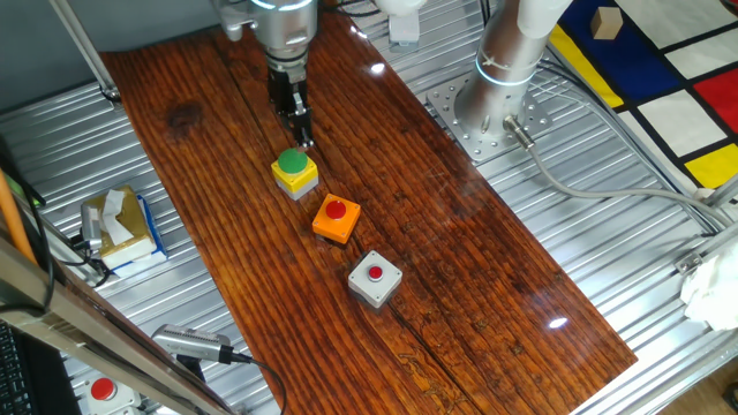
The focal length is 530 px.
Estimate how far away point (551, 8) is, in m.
0.908
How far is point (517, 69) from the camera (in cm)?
104.1
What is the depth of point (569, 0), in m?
0.915
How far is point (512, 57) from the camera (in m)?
1.013
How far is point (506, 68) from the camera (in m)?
1.041
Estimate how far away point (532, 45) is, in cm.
98.7
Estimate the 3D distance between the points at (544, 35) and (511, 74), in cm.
10.1
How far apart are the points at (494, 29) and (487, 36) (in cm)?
3.0
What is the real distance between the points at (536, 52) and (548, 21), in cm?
8.1
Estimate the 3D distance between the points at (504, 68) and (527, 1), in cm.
17.5
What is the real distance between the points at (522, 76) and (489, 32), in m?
0.115
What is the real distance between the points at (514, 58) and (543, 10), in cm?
12.3
